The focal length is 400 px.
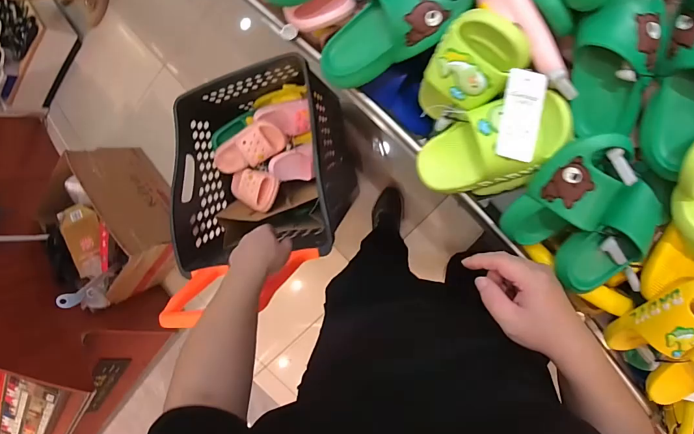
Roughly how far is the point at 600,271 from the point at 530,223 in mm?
114

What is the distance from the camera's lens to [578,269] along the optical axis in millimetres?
422

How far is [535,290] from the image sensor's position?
34.0 centimetres

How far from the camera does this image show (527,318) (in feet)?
1.130

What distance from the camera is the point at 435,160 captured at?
0.478 meters

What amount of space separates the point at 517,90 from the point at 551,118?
0.058 meters

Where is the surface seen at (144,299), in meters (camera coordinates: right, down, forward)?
(-0.941, 0.381, 1.650)

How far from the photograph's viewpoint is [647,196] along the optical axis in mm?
356

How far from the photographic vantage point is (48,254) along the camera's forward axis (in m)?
1.120

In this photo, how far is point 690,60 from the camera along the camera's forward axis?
248mm

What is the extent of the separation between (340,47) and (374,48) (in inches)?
2.02

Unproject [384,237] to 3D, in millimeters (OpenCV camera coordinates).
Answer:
(117, 62, 1229)

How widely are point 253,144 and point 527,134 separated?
30.49 inches

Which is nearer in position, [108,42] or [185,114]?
[185,114]

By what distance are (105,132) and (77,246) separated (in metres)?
0.870

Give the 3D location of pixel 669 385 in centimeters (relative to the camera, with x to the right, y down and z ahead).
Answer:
(47.3, 25.2, 40.3)

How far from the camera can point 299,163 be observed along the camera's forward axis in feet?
3.530

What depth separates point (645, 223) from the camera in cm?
36.4

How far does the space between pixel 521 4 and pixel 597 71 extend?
0.372ft
